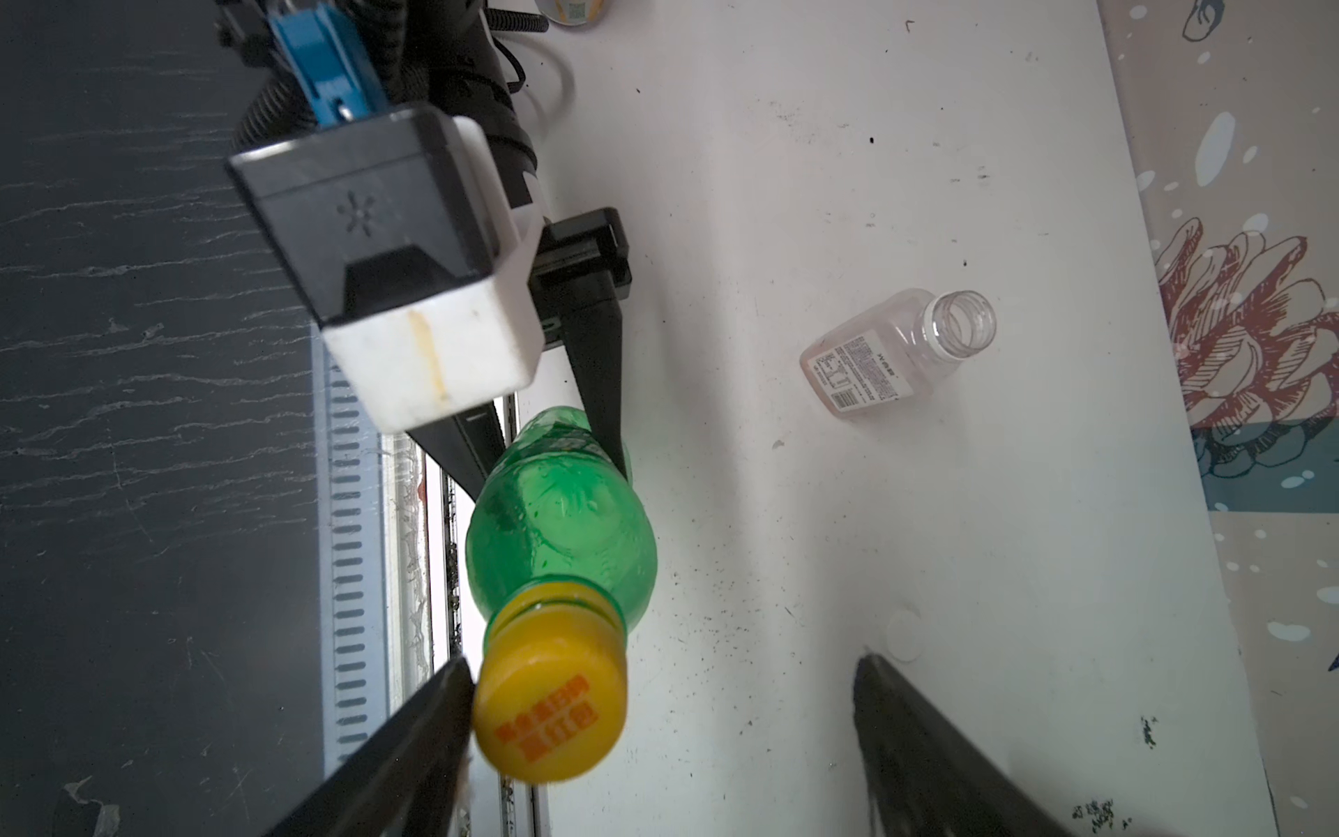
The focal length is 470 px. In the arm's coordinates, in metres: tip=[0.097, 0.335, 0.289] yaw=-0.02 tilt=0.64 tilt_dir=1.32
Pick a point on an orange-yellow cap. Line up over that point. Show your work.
Orange-yellow cap: pixel (551, 713)
Spot straight below the gripper: (639, 613)
Gap right in the picture: about -0.023 m
Gap up in the picture: about -0.003 m
Picture right, in the arm's axes = (cos(yaw), sin(yaw)) = (cos(-0.02), sin(-0.02)) = (1.000, -0.020)
Picture up, in the arm's axes = (-sin(yaw), cos(yaw)) = (0.020, 1.000)
Move = gap right * picture right + gap up * picture up = -0.023 * (1.000, -0.020) + (-0.003) * (0.020, 1.000) = (-0.023, -0.003) m
New position = tip + move = (0.097, 0.335) + (-0.023, -0.003) = (0.074, 0.332) m
Length of the move = sqrt((-0.023)^2 + (-0.003)^2) = 0.023 m
Lined up already (within 0.02 m)? 0.023 >= 0.02, so no
